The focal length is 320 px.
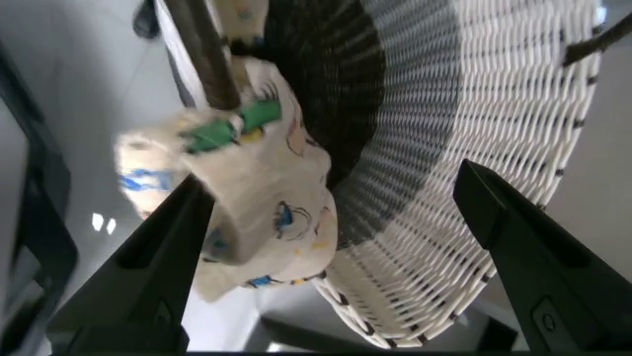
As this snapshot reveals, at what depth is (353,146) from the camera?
55.1 cm

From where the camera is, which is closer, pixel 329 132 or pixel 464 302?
pixel 464 302

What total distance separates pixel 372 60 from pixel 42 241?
504 millimetres

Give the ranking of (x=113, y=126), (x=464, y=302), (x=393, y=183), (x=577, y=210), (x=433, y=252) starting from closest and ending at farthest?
(x=464, y=302), (x=433, y=252), (x=393, y=183), (x=113, y=126), (x=577, y=210)

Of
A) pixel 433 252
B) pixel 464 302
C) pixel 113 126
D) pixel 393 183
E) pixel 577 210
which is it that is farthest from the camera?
pixel 577 210

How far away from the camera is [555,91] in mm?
291

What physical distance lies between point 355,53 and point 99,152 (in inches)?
18.32

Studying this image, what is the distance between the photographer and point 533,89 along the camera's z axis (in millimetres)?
307

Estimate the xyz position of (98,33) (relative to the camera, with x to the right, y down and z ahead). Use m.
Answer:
(-0.343, -0.231, 0.502)

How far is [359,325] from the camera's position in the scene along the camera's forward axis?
237 millimetres

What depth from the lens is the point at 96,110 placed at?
520 mm

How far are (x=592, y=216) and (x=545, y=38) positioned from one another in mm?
682

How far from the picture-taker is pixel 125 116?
538mm

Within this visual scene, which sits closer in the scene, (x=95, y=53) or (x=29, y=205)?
(x=29, y=205)

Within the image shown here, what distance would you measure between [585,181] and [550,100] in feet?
2.22

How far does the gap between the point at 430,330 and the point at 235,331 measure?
0.54m

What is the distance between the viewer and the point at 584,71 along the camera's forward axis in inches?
10.72

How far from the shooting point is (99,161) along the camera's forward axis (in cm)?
53.6

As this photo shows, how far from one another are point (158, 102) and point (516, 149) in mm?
541

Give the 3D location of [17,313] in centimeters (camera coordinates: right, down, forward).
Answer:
(-33.7, 15.5, 35.8)

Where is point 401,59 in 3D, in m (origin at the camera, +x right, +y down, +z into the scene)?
(0.131, -0.175, 0.470)

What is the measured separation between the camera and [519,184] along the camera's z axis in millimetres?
303

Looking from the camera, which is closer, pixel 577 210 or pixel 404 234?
pixel 404 234
